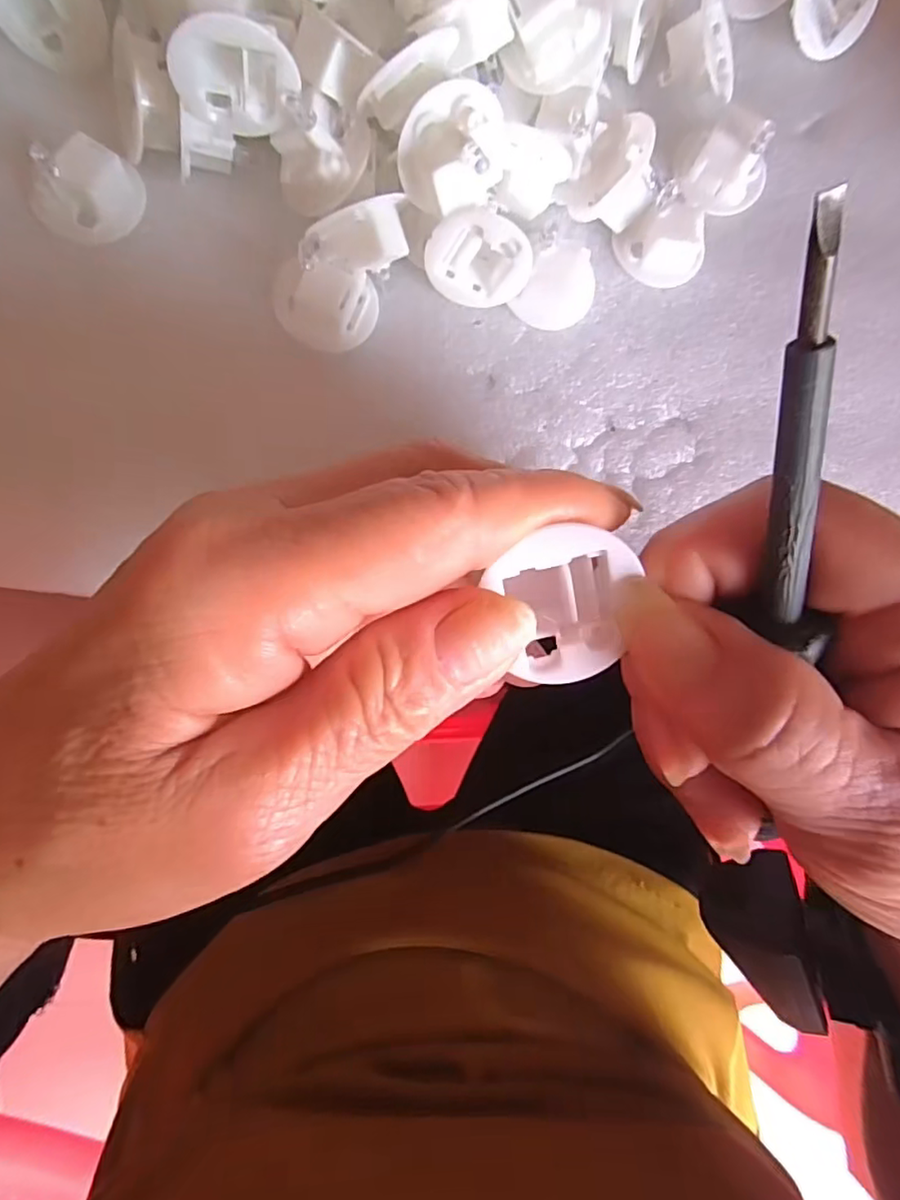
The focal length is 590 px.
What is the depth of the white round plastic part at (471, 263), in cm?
18.7
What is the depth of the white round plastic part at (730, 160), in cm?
20.4
